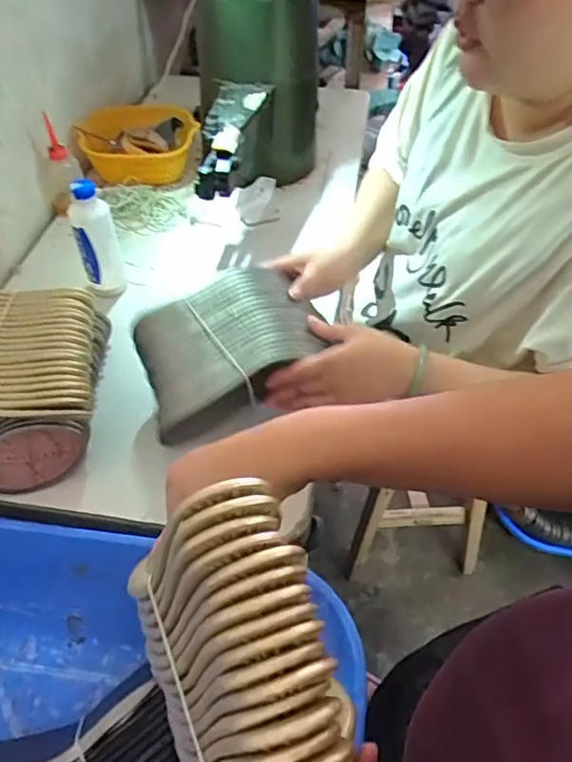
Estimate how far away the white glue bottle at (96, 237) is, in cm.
81.3
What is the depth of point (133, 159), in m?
1.036
